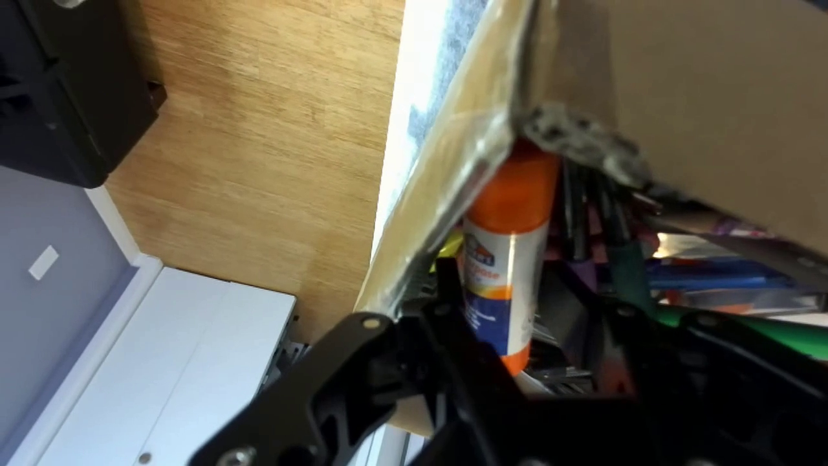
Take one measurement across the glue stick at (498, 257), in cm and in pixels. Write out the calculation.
Real size ≈ 2.7 cm
Edges: (458, 251), (541, 264)
Size in pixels = √((541 − 458)² + (264 − 251)²) = 84 px
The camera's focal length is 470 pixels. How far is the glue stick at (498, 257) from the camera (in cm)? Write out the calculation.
Depth = focal length × real size ÷ size in pixels = 470 × 2.7 ÷ 84 = 15.1 cm
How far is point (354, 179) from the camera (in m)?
1.743
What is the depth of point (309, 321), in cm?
285.1
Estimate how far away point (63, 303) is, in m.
2.068
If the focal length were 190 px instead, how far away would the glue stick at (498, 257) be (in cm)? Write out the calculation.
Depth = focal length × real size ÷ size in pixels = 190 × 2.7 ÷ 84 = 6.1 cm
